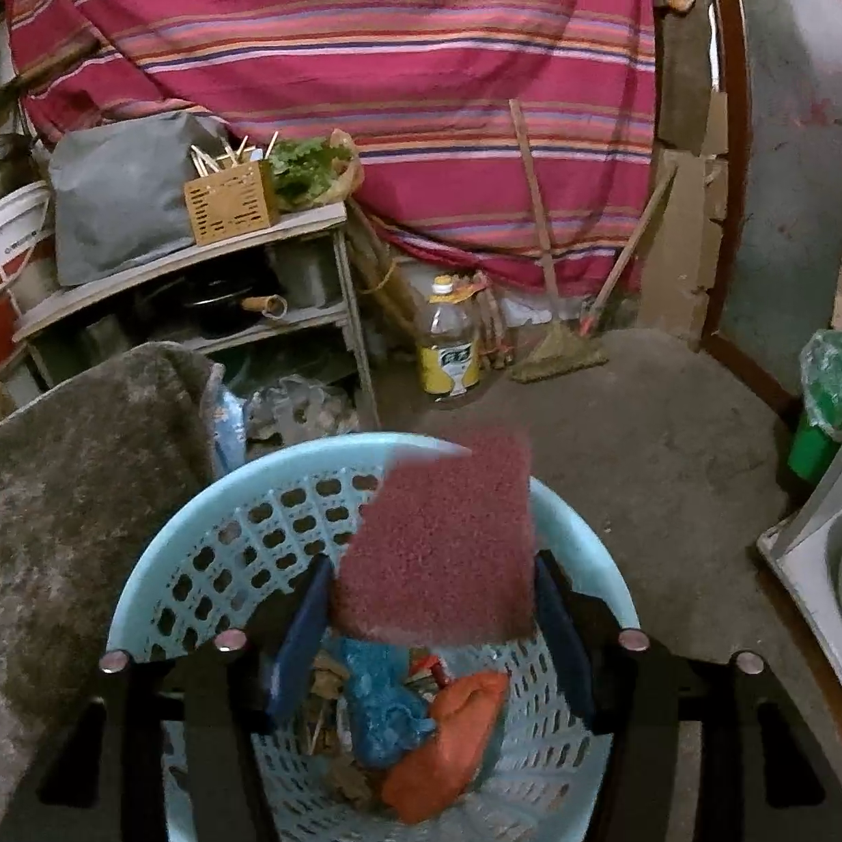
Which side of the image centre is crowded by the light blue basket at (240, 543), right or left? left
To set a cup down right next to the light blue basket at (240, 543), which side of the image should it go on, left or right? left
